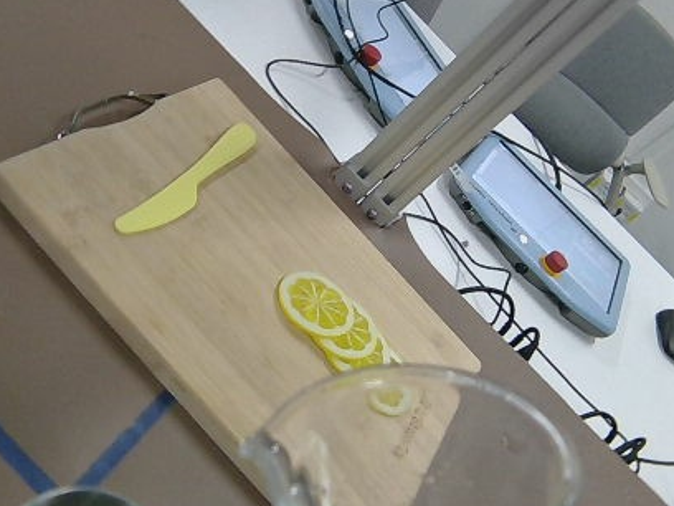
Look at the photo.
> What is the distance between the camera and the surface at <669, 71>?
196 cm.
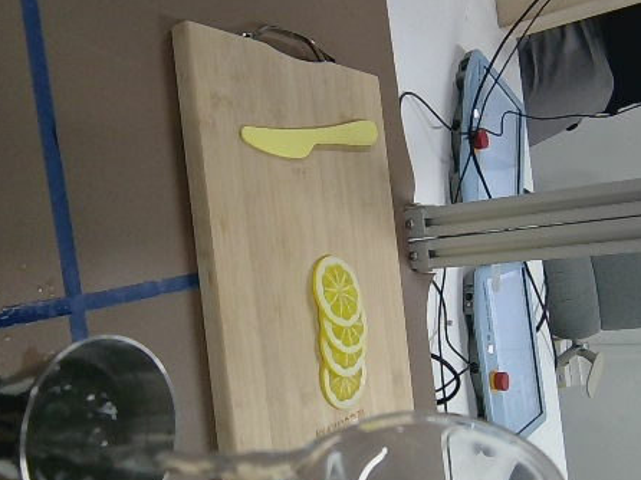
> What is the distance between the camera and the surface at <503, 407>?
102 cm.
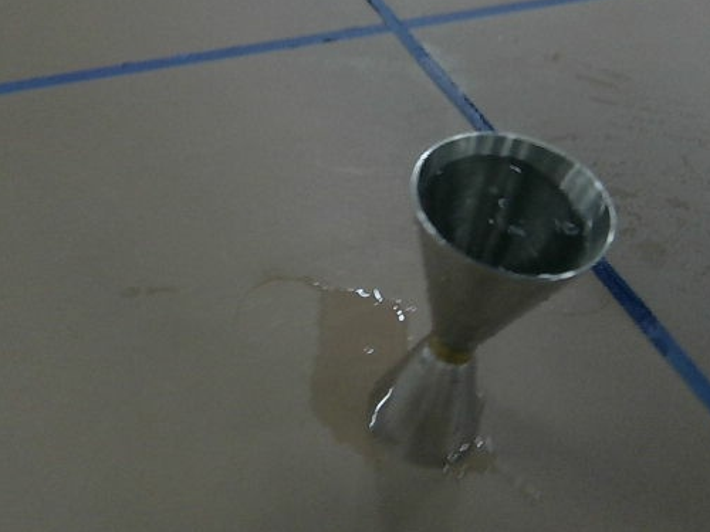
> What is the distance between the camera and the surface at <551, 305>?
29 cm.
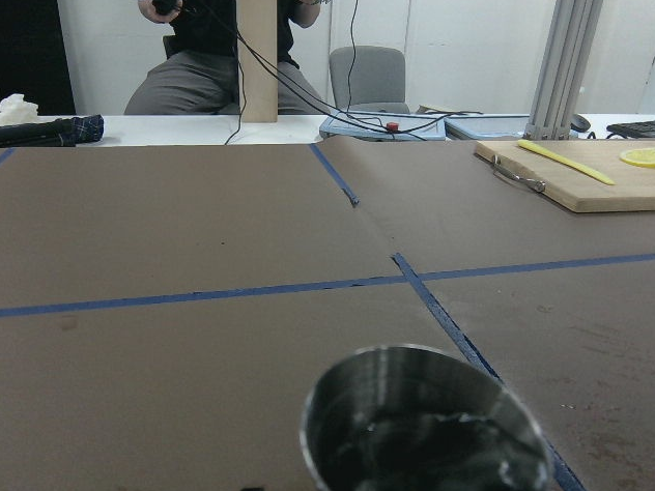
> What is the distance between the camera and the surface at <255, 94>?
125 cm.
